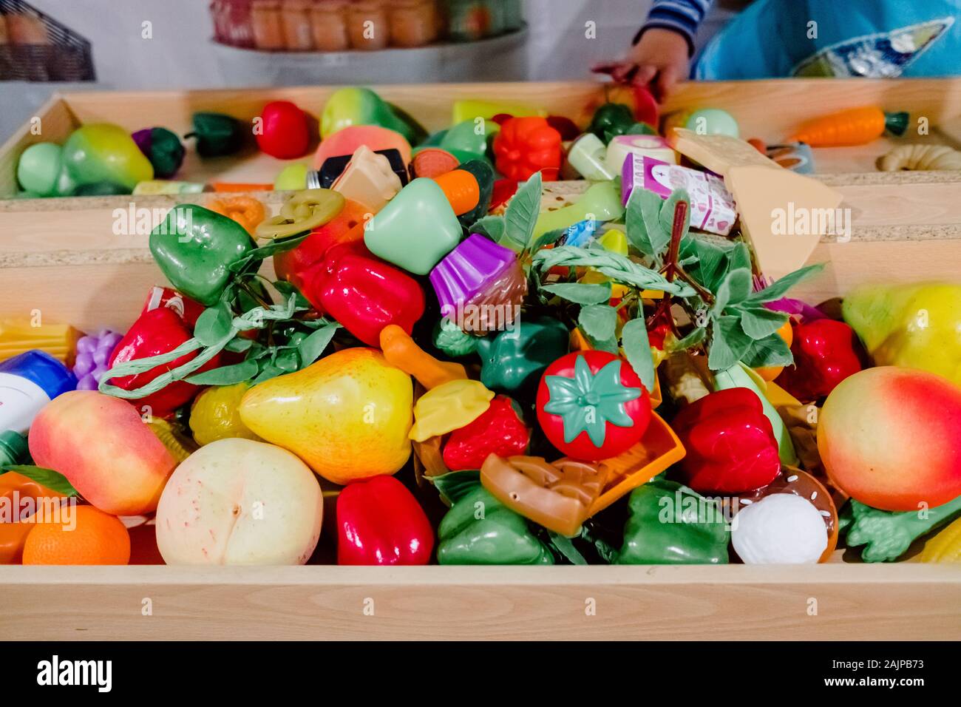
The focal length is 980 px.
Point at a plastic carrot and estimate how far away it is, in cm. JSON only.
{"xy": [851, 127], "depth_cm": 92.5}
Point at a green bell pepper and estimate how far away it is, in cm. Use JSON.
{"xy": [487, 534], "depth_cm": 52.3}
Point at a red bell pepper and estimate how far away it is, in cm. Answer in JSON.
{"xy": [364, 291], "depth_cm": 53.7}
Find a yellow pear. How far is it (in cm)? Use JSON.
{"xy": [337, 413], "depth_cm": 54.0}
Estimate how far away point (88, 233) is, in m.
0.702
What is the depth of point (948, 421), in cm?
53.5
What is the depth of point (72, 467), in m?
0.559
